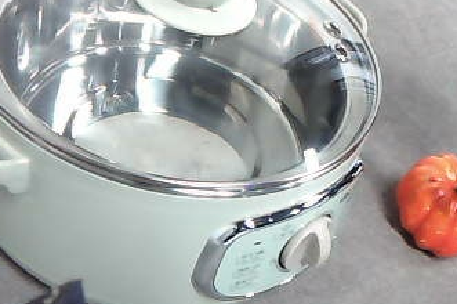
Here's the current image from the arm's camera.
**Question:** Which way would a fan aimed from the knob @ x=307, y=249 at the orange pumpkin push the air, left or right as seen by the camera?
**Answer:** right

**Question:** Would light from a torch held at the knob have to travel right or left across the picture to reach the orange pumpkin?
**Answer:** right

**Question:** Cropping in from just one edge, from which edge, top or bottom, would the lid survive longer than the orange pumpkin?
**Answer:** bottom

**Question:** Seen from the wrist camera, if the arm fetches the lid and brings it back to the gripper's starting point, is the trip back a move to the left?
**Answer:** no

